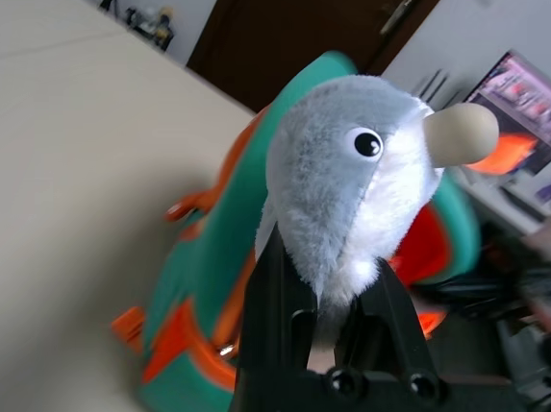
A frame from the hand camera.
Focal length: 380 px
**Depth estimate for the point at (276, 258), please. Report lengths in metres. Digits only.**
0.097

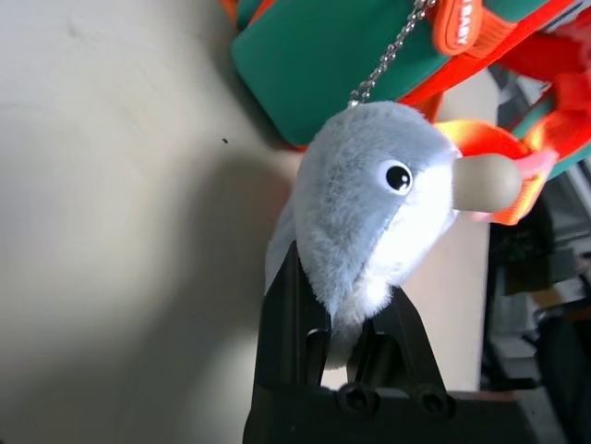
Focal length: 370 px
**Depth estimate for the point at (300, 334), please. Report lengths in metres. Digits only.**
0.081

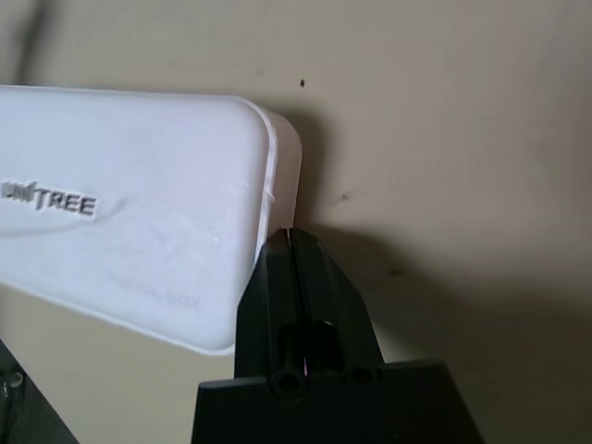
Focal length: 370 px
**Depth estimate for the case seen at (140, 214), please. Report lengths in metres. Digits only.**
0.136

